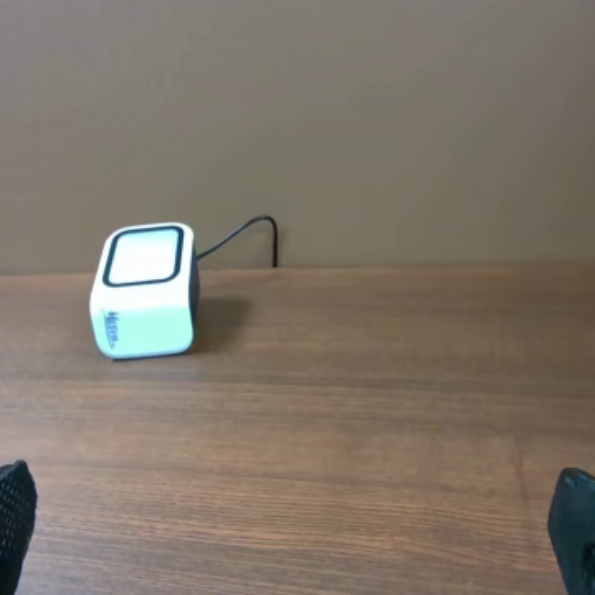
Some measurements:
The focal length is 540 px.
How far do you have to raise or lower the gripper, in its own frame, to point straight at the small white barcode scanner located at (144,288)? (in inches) 5 down
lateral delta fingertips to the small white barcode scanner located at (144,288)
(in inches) 5 left
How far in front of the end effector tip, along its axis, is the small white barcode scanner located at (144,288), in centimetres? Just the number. 36
